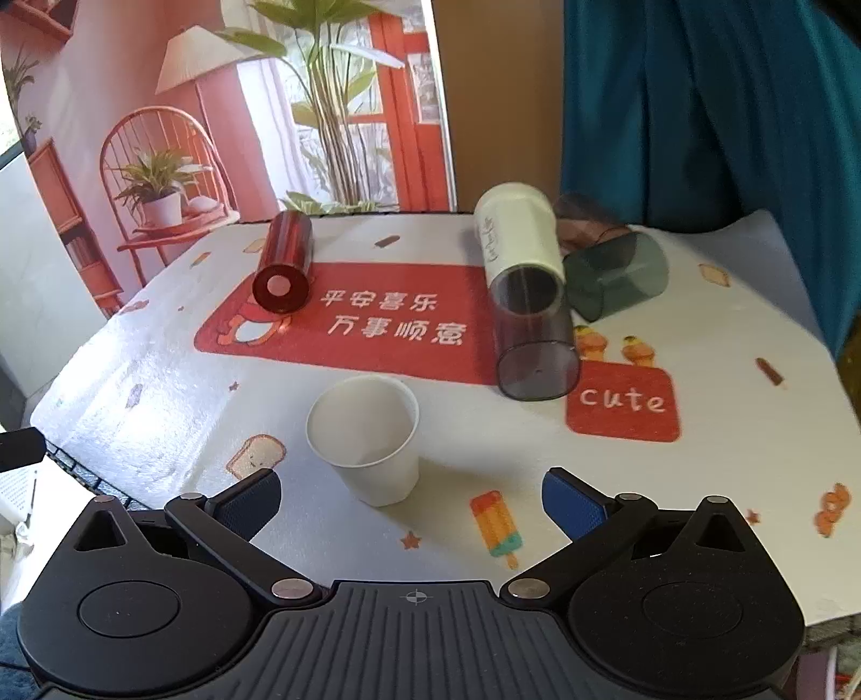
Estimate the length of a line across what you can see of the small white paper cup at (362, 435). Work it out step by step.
True size ~ 7.7 cm
Opposite edges: (361, 500), (363, 375)
Size in the image = sqrt((363 - 361)**2 + (500 - 375)**2) = 125 px
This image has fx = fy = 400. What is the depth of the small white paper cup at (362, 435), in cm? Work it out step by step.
Distance = focal length * true size / size in the image = 400 * 7.7 / 125 = 24.6 cm
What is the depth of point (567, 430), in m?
0.270
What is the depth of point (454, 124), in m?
0.632
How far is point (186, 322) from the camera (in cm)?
45.2
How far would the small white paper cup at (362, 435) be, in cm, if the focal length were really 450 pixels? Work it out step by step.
Distance = focal length * true size / size in the image = 450 * 7.7 / 125 = 27.7 cm
